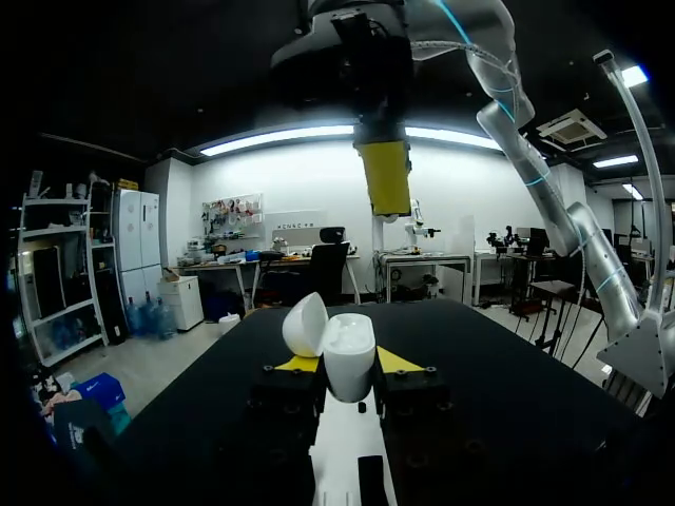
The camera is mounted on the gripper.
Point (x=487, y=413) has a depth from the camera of 0.7 ft.
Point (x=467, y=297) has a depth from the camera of 8.3 ft.
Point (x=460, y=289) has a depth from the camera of 9.4 ft.
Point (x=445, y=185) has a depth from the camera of 10.2 ft.
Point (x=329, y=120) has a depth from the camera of 8.4 ft.
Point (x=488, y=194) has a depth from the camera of 10.2 ft.
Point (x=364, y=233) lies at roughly 10.3 ft from the camera.
